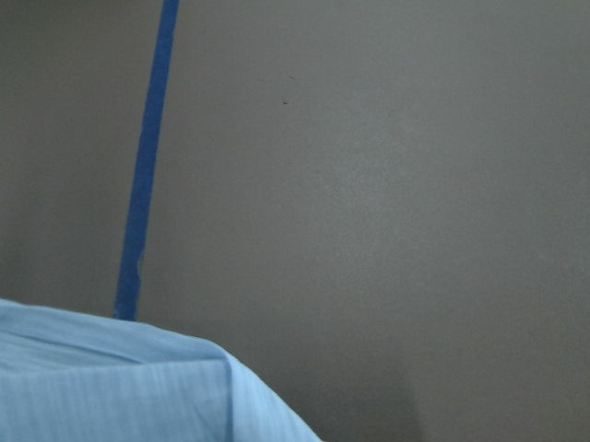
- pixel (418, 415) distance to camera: 178 millimeters
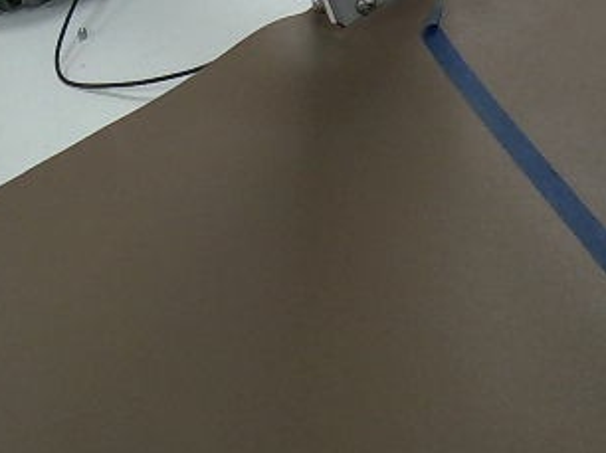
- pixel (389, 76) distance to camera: 436 millimeters
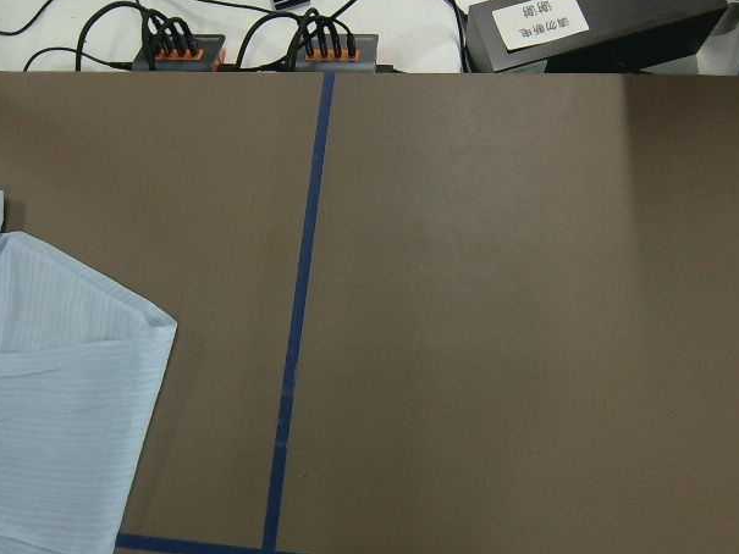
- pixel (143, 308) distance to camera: 464 millimeters
